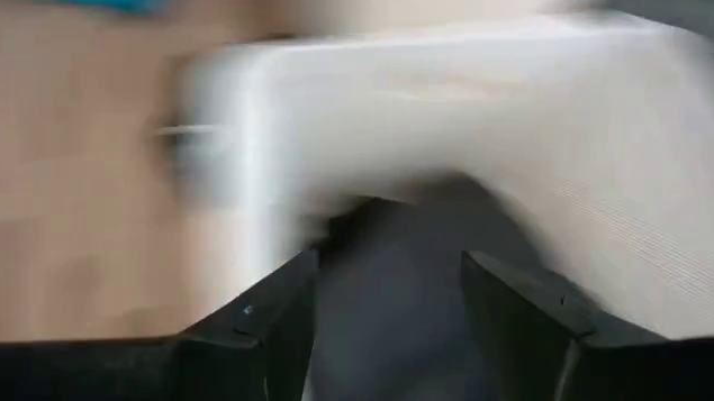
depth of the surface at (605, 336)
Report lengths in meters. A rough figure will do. roughly 0.06 m
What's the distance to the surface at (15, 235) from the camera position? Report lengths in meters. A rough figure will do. roughly 0.37 m
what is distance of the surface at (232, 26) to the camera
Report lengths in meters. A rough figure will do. roughly 0.49 m
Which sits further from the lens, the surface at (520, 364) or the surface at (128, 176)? the surface at (128, 176)
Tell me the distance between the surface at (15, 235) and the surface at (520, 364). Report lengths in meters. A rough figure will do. roughly 0.48 m
